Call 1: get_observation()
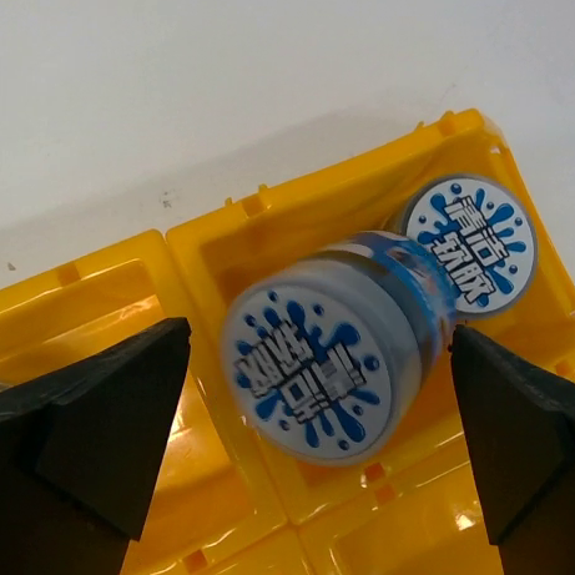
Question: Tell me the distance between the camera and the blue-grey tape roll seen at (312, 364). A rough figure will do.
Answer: 6 inches

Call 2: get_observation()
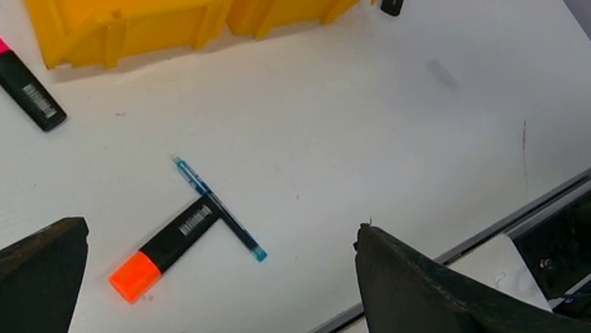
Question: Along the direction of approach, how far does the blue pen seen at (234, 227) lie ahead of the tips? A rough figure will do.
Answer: 6 inches

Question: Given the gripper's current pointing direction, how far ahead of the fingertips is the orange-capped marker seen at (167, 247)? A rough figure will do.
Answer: 5 inches

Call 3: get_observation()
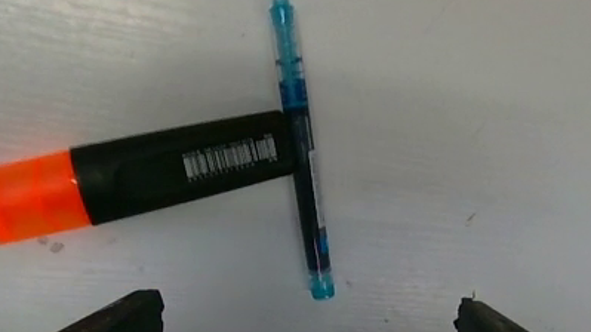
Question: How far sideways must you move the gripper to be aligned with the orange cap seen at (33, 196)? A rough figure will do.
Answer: left by 4 inches

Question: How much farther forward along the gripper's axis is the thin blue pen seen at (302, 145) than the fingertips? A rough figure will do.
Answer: 3 inches

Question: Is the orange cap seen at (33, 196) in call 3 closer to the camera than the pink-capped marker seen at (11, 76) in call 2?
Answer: yes

